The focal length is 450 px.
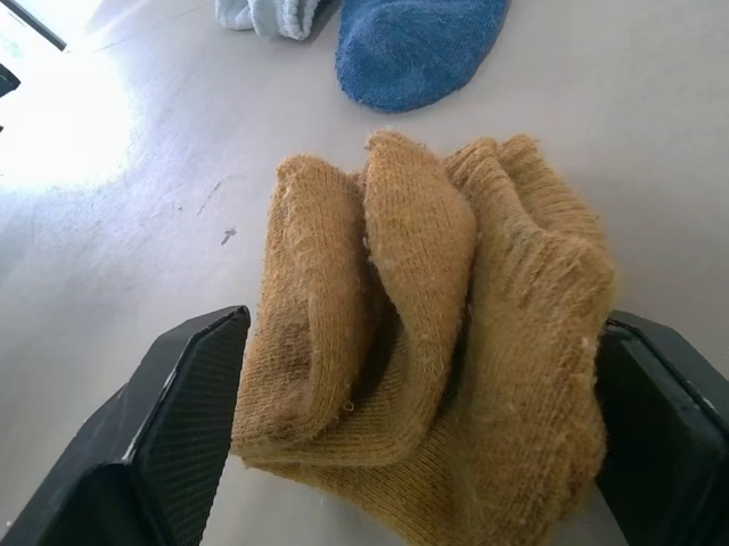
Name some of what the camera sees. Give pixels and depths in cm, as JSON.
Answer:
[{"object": "bunched mustard-yellow sock", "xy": [428, 352], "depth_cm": 7.7}]

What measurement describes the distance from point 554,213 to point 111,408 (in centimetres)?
8.7

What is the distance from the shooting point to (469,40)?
0.528 feet

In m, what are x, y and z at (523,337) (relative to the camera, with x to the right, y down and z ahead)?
(0.026, 0.010, 0.072)

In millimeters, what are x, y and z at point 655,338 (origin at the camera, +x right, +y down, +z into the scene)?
(46, 10, 70)

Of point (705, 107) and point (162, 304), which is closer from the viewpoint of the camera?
point (705, 107)

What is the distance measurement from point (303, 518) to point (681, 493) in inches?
3.32

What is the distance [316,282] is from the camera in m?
0.090

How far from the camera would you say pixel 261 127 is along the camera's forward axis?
0.231 meters

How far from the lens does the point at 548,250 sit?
0.074 m

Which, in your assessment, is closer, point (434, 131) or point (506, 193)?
point (506, 193)

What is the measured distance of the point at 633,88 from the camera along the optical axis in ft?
0.426

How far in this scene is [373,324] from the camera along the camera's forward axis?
95mm

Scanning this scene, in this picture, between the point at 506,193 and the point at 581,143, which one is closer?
the point at 506,193

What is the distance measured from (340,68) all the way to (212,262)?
0.329 feet

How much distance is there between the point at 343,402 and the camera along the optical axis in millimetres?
90

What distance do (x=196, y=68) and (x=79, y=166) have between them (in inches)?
5.08

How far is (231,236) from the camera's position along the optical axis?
20.0cm
